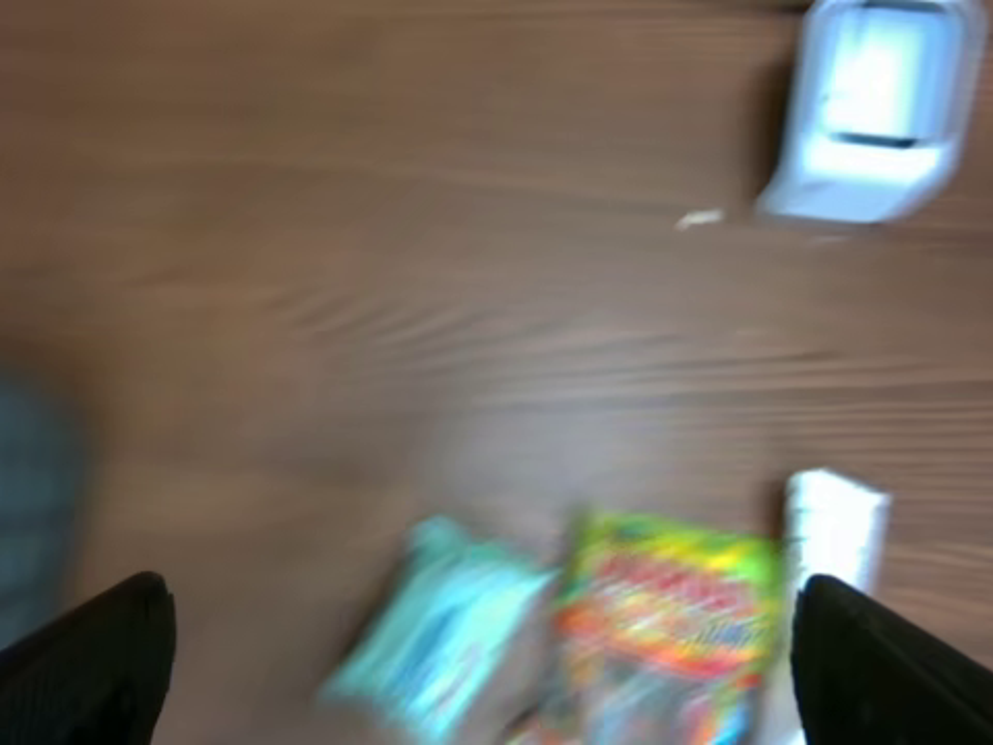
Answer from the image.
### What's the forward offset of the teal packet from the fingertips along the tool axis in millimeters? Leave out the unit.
192

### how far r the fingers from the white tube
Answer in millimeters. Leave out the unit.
376

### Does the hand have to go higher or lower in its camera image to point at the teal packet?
down

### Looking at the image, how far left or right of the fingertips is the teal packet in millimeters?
31 left

